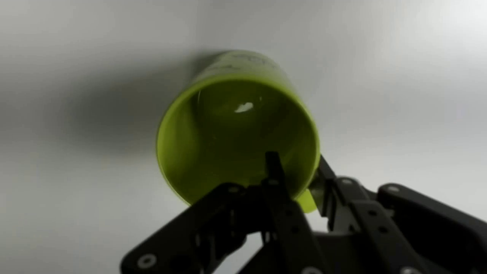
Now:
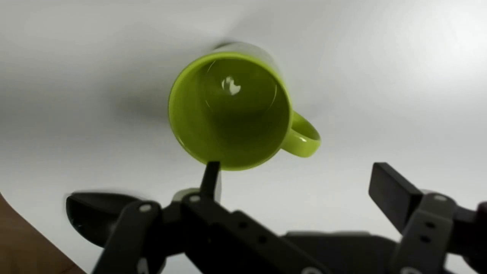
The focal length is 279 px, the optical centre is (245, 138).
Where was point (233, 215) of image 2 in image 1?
on the gripper
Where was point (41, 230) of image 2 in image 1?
out of view
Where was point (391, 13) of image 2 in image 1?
out of view
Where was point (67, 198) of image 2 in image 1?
out of view
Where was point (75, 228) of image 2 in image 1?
out of view
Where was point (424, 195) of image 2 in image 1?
on the gripper
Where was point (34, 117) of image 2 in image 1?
out of view
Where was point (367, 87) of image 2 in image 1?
out of view
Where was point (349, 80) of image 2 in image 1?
out of view
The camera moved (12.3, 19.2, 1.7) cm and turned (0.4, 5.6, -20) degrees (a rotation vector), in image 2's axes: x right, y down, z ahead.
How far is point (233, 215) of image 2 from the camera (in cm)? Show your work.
In image 1: it moves with the camera, so can't triangulate
Depth by eye: about 9.7 cm
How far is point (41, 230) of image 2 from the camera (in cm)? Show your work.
In image 1: out of view, so can't triangulate
Depth by eye: about 37.5 cm
